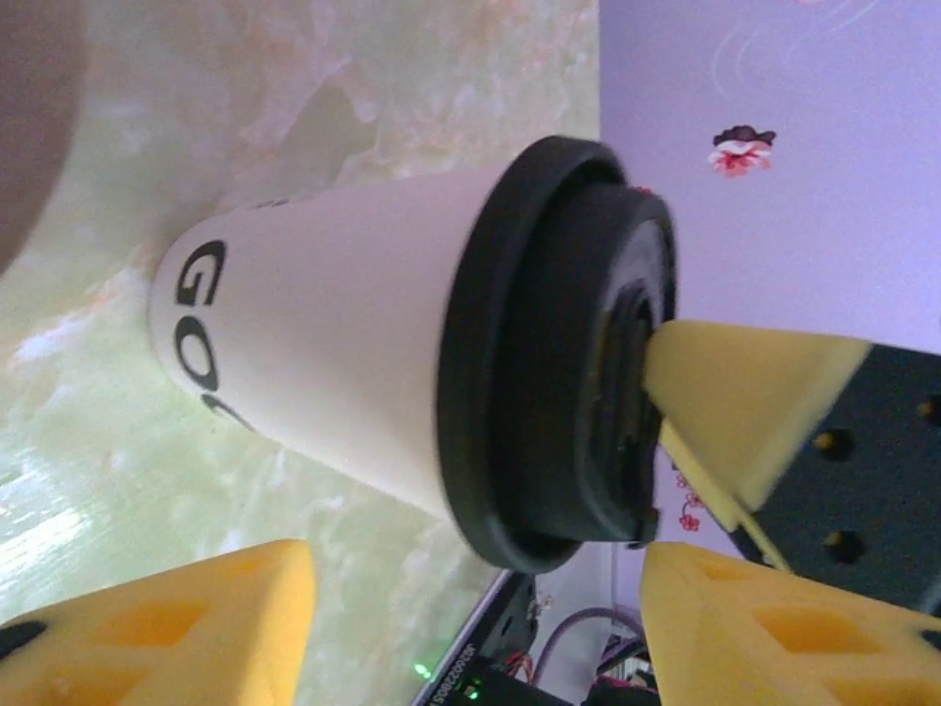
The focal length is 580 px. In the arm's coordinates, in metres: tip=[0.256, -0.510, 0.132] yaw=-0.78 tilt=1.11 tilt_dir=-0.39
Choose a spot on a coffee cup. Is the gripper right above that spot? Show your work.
Coffee cup: pixel (325, 369)
Spot straight below the gripper: (469, 531)
Gap right in the image: about 0.002 m
Gap up in the image: about 0.023 m
Image right, in the arm's axes = (cos(yaw), sin(yaw)) = (cos(-0.78), sin(-0.78)) = (0.711, -0.703)
Image up, in the arm's axes = (-sin(yaw), cos(yaw)) = (0.703, 0.711)
Move = gap right * image right + gap up * image up = 0.002 * (0.711, -0.703) + 0.023 * (0.703, 0.711) = (0.018, 0.015) m
Target = tip + move = (0.256, -0.510) + (0.018, 0.015) = (0.274, -0.495) m
Distance to move = sqrt(0.018^2 + 0.015^2) = 0.023 m
Lined up (within 0.02 m)? 0.023 >= 0.02, so no
